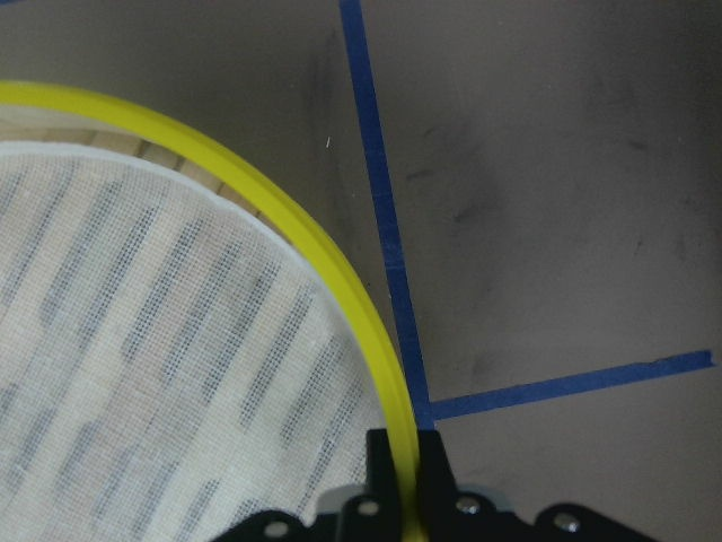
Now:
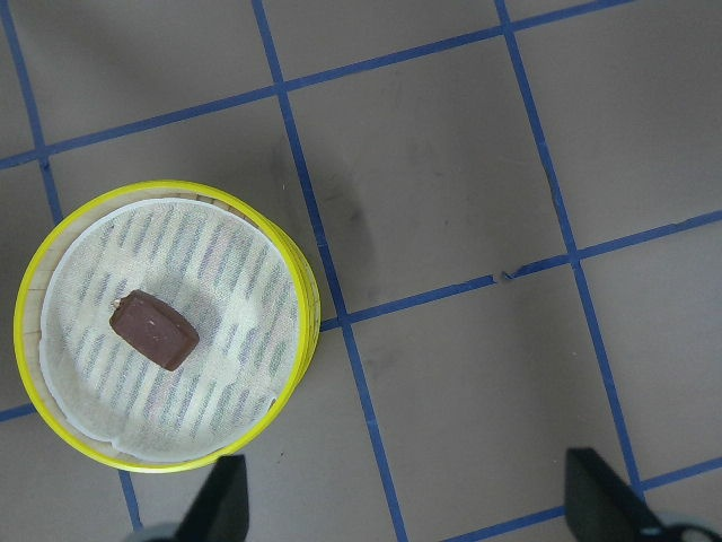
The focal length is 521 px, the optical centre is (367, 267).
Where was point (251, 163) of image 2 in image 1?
[264, 85]
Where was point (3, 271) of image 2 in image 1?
out of view
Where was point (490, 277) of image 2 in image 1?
[706, 354]
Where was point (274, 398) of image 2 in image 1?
out of view
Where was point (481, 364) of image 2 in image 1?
[663, 508]
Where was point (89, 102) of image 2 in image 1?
out of view
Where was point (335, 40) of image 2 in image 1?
out of view
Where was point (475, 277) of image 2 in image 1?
[678, 351]
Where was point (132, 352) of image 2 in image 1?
out of view
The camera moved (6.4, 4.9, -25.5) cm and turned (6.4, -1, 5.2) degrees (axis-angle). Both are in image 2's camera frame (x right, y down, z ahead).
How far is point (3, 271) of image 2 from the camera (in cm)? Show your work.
In image 1: out of view, so can't triangulate
Depth by eye ≈ 50.4 cm
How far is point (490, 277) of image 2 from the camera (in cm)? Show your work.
In image 1: (706, 354)
Lens distortion: small
Without the rotation = (706, 354) rotated by (-6.4, 1, -5.2) degrees = (736, 384)
Parallax in x = 736 - 490 = 246 px
Pixels from centre = 736 - 367 = 369 px
Depth = (focal length × move right - pixels from centre × move ahead) / parallax = (521 × 6.4 - 369 × (-25.5)) / 246 = (3334.4 - (-9409.5)) / 246 = 12743.9 / 246 = 51.8 cm
